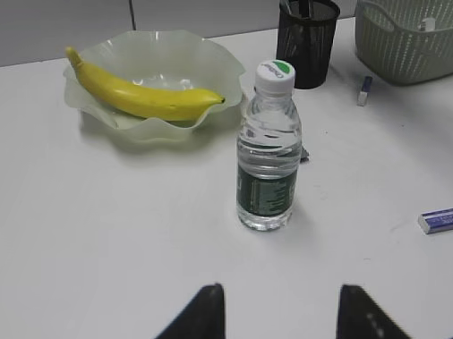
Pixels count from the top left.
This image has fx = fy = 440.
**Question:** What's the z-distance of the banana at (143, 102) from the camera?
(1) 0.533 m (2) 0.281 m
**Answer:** 1

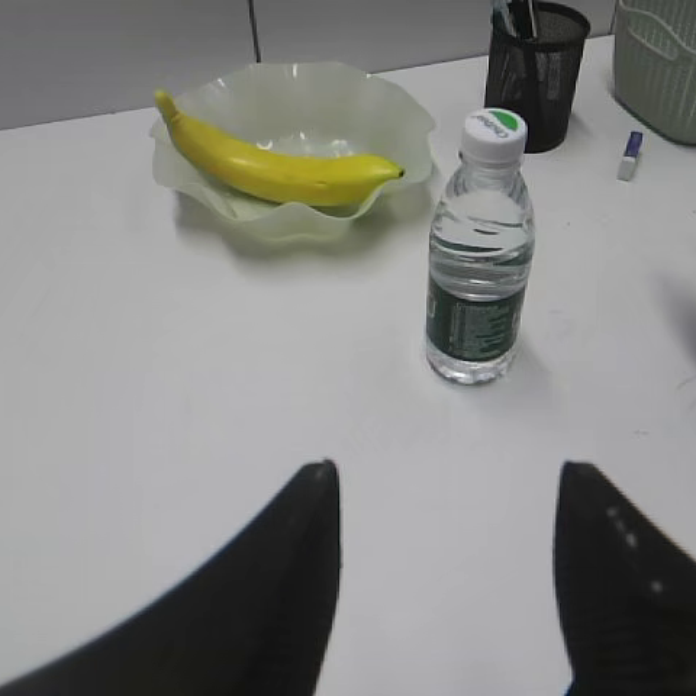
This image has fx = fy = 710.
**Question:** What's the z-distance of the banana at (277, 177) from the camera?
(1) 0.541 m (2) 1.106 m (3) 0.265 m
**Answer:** 1

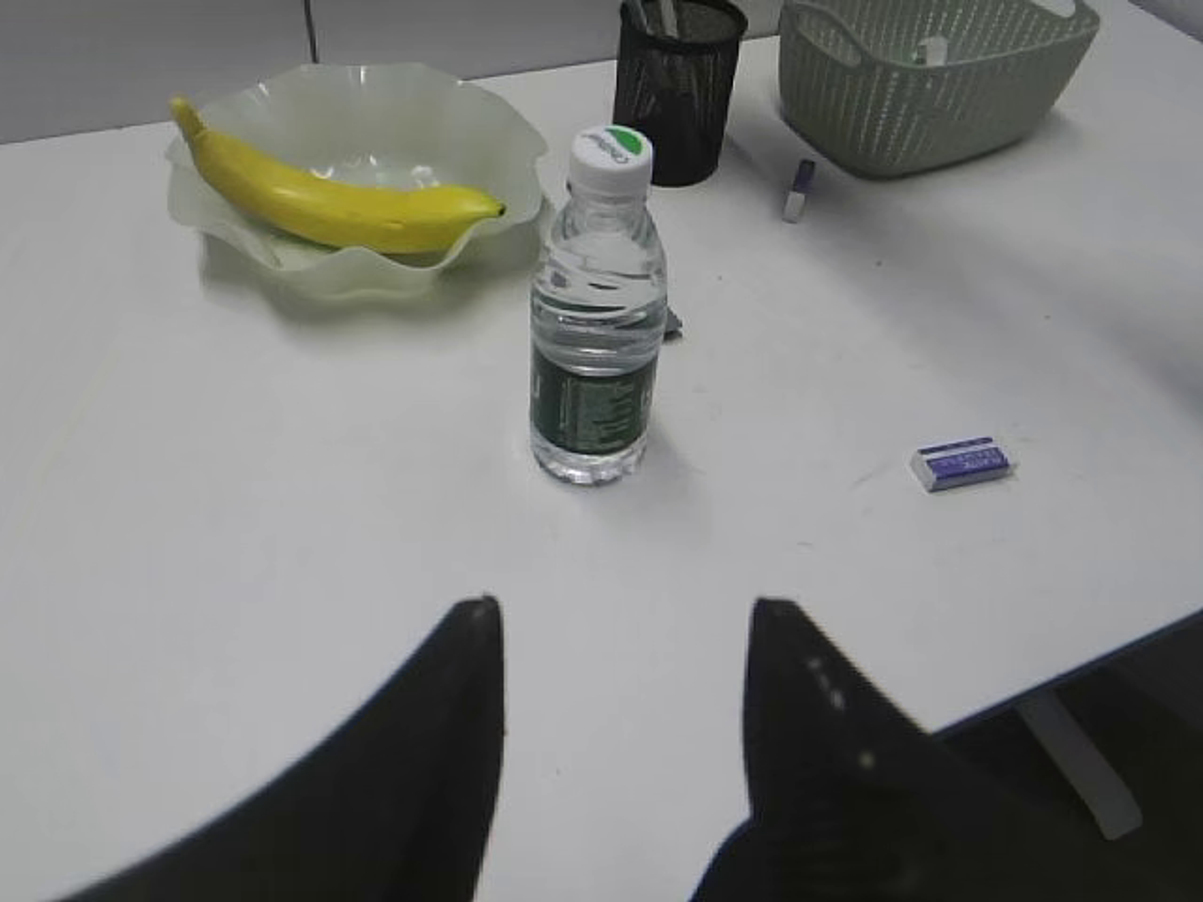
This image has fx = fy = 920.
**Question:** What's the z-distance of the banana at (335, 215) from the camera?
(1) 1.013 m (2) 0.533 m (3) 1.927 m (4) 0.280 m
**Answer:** 2

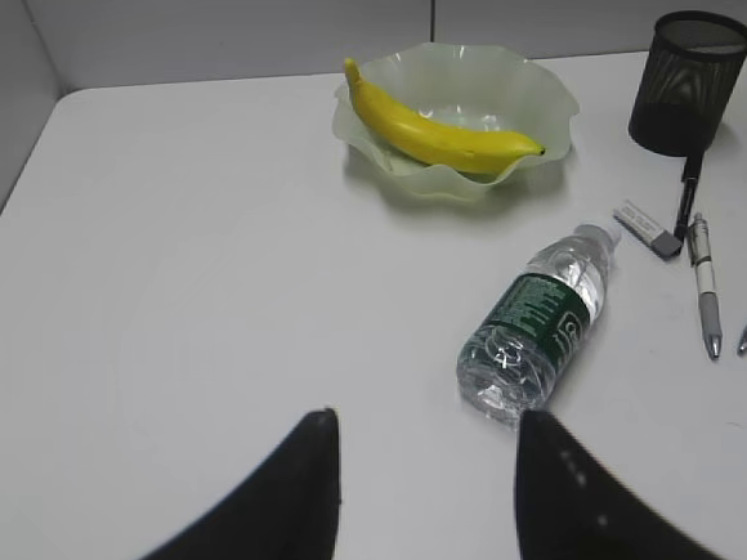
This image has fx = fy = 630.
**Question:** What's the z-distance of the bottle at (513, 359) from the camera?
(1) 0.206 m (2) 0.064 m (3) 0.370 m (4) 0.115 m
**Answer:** 3

